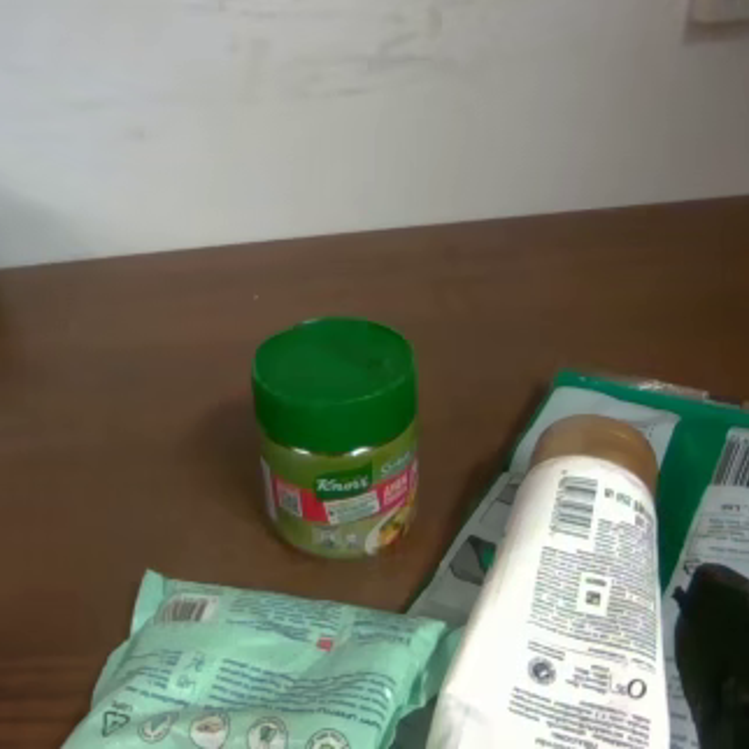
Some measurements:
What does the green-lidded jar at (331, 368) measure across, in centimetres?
roughly 6.1 cm
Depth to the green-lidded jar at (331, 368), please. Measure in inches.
roughly 11.6 in
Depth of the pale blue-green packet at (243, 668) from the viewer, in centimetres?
roughly 24.2 cm
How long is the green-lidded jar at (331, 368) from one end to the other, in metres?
roughly 0.098 m
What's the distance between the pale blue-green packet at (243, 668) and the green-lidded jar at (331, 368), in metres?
roughly 0.112 m
